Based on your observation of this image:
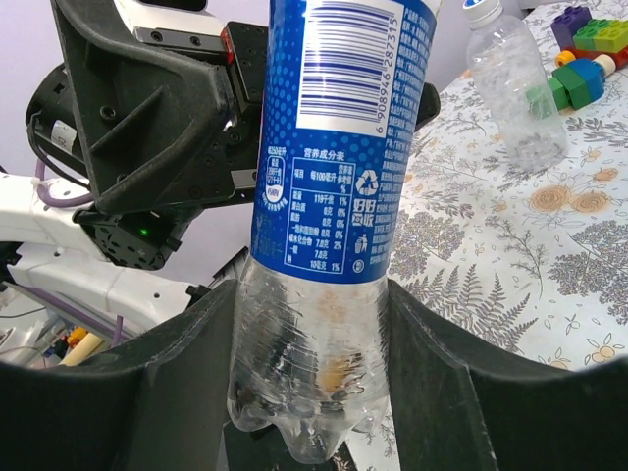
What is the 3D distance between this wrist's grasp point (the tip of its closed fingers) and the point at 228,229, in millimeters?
662

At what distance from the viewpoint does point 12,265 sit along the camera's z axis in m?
0.42

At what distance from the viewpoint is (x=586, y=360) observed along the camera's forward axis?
30.3 centimetres

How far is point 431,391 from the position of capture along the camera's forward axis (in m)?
0.08

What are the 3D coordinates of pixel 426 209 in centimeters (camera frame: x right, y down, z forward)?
(15.8, -4.3, 54.2)

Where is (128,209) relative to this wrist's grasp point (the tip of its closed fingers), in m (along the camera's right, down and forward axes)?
(-0.071, -0.031, 0.001)

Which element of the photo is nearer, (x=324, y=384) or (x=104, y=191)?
(x=324, y=384)

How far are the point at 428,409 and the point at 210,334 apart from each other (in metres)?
0.06

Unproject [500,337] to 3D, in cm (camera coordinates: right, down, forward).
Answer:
(17.4, 9.1, 35.7)

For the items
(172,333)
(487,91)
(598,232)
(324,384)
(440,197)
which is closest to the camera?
(172,333)

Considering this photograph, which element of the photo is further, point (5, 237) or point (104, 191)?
point (5, 237)

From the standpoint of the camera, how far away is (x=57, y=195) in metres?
0.33

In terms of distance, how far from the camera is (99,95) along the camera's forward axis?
15.4cm

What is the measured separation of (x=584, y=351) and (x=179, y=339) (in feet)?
1.11

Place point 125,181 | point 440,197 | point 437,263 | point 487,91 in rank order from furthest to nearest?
point 440,197 → point 437,263 → point 487,91 → point 125,181

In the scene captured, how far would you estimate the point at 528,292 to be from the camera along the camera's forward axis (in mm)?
368

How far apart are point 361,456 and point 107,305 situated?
0.33m

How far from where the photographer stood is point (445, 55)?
77.0 centimetres

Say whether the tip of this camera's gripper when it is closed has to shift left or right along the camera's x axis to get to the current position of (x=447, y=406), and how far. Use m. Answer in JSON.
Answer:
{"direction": "right", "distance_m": 0.027}

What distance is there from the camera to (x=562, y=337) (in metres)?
0.32

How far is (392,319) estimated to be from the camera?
0.12 m

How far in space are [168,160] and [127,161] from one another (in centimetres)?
4.1

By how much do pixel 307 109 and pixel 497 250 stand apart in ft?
1.26

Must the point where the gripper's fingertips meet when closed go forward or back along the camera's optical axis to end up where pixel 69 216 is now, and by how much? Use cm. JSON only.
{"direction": "forward", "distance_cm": 16.6}

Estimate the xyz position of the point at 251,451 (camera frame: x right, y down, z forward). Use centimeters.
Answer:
(-7.4, 25.0, 45.2)

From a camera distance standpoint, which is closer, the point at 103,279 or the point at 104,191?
the point at 104,191

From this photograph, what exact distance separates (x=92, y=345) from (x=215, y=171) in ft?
2.75
